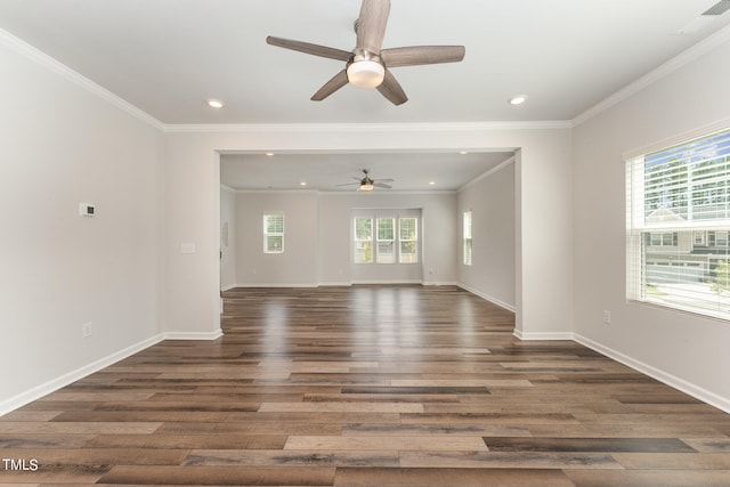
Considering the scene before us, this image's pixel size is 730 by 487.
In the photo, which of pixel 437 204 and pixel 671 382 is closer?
pixel 671 382

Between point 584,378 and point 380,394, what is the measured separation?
184 cm

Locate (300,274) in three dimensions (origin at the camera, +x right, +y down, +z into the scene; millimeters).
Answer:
(-1769, 846, 8852)

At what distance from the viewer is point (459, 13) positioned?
2068mm

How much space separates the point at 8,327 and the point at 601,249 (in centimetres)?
525

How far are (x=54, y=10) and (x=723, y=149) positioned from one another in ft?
15.2

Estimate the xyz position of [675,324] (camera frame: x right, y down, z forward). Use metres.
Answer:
(2.57, 0.67, 2.66)

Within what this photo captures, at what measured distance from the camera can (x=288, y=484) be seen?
1610 mm

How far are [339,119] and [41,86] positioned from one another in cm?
258

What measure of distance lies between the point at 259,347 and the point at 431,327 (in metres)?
2.30

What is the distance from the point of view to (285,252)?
349 inches

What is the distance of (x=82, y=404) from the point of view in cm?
240

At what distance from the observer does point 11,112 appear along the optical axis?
7.68ft

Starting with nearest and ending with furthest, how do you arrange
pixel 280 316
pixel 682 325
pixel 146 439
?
pixel 146 439
pixel 682 325
pixel 280 316

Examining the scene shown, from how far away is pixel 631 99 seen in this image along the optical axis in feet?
10.1

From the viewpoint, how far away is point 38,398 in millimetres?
2471

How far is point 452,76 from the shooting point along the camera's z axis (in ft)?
9.38

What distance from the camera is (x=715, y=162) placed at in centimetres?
238

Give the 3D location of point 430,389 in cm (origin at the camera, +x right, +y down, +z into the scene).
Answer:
(53, 119, 263)

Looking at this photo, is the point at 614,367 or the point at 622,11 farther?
the point at 614,367

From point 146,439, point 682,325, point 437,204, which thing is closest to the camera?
point 146,439

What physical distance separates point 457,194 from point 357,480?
8.15m

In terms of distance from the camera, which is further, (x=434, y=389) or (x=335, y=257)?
(x=335, y=257)
